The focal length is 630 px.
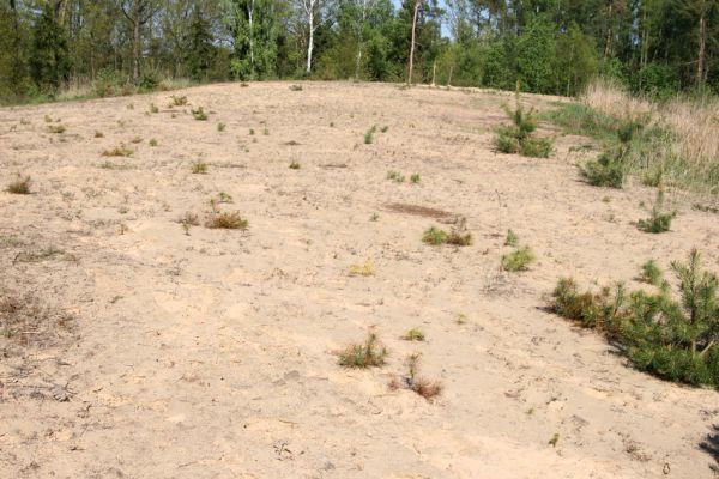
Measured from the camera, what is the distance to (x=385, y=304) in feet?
14.2

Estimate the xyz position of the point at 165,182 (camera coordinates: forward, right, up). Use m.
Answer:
(6.95, -2.15, 0.63)

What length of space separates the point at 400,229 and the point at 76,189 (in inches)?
129

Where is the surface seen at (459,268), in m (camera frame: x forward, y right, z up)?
(5.22, 0.83, -0.24)

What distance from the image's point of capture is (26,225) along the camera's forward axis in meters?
4.98

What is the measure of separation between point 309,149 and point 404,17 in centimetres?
2972

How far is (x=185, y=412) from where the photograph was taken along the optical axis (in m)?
2.82

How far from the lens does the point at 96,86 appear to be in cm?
1728

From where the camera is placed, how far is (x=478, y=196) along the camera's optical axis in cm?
774

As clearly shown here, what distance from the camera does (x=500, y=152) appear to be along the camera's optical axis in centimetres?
1086

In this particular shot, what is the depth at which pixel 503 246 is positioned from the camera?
5.90 meters

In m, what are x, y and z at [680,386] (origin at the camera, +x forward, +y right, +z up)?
(3.58, 1.83, -0.84)

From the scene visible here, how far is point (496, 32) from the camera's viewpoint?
2381 inches

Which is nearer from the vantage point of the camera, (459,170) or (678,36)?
(459,170)

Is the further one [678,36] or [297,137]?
[678,36]

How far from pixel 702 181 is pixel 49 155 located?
901cm

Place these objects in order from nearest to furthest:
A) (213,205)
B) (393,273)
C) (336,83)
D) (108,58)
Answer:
(393,273), (213,205), (336,83), (108,58)

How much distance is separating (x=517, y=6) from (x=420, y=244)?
61253 mm

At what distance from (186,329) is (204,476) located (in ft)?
4.33

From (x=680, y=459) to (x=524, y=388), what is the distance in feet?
2.62

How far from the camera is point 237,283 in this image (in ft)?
14.4

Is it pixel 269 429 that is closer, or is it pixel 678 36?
pixel 269 429

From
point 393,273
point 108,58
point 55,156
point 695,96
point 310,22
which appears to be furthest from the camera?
point 108,58
